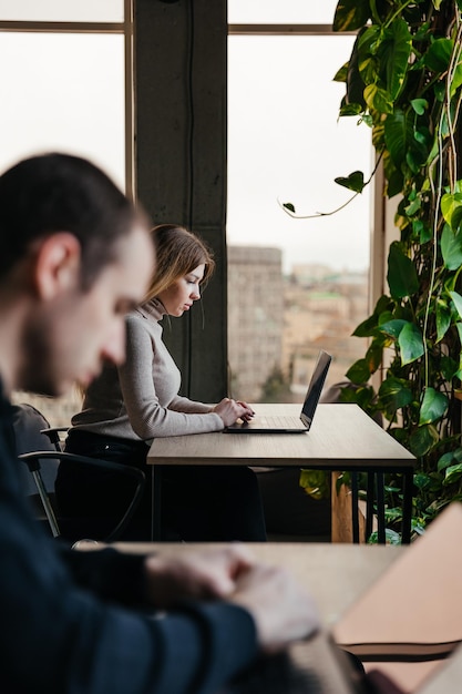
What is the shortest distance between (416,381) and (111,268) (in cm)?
298

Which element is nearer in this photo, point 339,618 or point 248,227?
point 339,618

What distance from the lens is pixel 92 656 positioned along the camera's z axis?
76cm

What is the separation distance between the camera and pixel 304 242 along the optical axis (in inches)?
188

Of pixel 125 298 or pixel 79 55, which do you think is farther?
pixel 79 55

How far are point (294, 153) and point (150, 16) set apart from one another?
40.8 inches

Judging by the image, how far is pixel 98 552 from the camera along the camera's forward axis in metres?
1.15

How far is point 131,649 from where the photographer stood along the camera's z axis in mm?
784

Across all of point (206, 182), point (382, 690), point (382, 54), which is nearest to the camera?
point (382, 690)

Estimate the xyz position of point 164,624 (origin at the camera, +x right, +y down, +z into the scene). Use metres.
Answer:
(-0.06, 0.25, 0.82)

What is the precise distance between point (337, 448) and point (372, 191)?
2.48 m

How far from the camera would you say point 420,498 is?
11.9 feet

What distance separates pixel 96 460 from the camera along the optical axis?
2.45 meters

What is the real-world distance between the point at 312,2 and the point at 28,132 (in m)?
1.61

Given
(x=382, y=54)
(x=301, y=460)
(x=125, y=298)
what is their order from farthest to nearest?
1. (x=382, y=54)
2. (x=301, y=460)
3. (x=125, y=298)

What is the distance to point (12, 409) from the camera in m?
0.94

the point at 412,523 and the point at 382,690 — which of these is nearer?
the point at 382,690

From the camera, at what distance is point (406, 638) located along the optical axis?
112 cm

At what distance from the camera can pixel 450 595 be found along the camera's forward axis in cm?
108

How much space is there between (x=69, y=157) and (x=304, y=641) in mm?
567

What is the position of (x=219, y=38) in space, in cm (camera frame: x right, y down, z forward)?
(-5, -145, 418)

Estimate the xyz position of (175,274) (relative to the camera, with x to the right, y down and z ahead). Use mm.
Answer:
(-187, -244, 3002)

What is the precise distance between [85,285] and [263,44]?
4027mm
